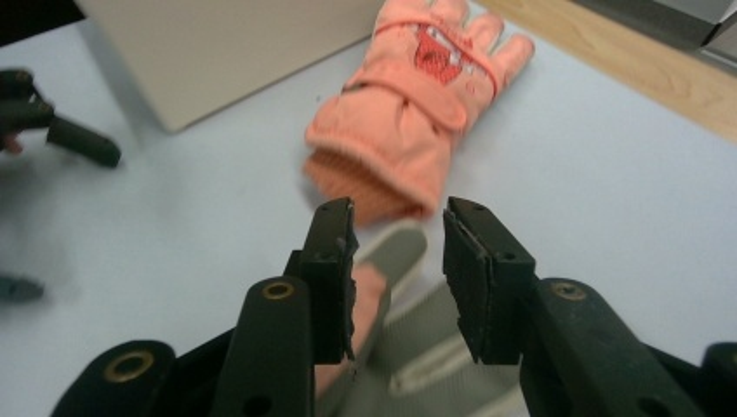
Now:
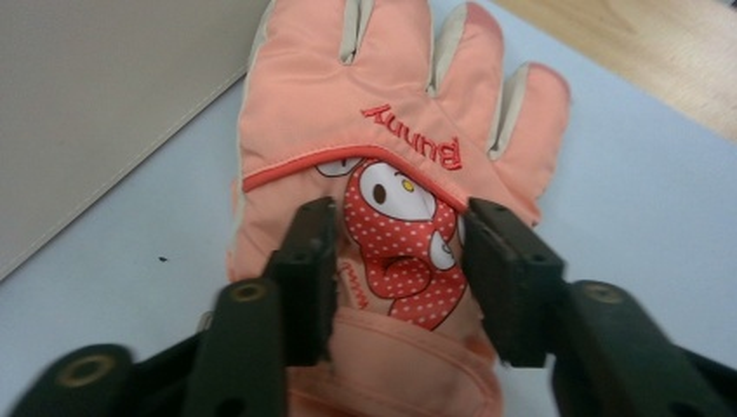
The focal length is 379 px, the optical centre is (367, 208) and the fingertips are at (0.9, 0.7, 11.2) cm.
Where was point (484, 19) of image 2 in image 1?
[496, 15]
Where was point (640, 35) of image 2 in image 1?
[597, 51]
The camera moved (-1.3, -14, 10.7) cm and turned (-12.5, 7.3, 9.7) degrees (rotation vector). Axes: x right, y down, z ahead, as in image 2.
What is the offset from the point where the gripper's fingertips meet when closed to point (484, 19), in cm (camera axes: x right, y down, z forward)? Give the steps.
Match in image 1: (496, 15)
Lens distortion: small
Corrected for the turn = (496, 15) rotated by (12.5, -7.3, -9.7) degrees = (414, -114)
Shift in y = -114 − 19 = -133 px
Pixels from centre = -114 − 208 = -322 px
Depth = (focal length × move down − pixels from centre × move ahead) / shift = (379 × (-14) − (-322) × 10.7) / (-133) = (-5306 − (-3445.4)) / (-133) = -1860.6 / (-133) = 14.0 cm
Right of the camera = (x − centre x) × depth / focal length = (484 − 367) × 14.0 / 379 = 4.3 cm
Down from the camera = (y − centre y) × depth / focal length = (19 − 208) × 14.0 / 379 = -7.0 cm
From the fingertips = (right, down, depth) − fingertips = (4.3, -7.0, 14.0) − (0.9, 0.7, 11.2) = (3.4, -7.7, 2.8) cm
Between the fingers? no
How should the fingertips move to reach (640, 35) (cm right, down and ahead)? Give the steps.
Match in image 1: (597, 51)
Lens distortion: small
Corrected for the turn = (597, 51) rotated by (12.5, -7.3, -9.7) degrees = (523, -79)
Shift in x = 523 − 640 = -117 px
Pixels from centre = 523 − 367 = 156 px
Depth = (focal length × move right − pixels from centre × move ahead) / shift = (379 × (-1.3) − 156 × 10.7) / (-117) = (-492.7 − 1669.2) / (-117) = -2161.9 / (-117) = 18.5 cm
Right of the camera ≈ 13.5 cm
Down from the camera ≈ -8.5 cm
From the fingertips = (right, down, depth) − fingertips = (13.5, -8.5, 18.5) − (0.9, 0.7, 11.2) = (12.6, -9.2, 7.3) cm
Between the fingers? no
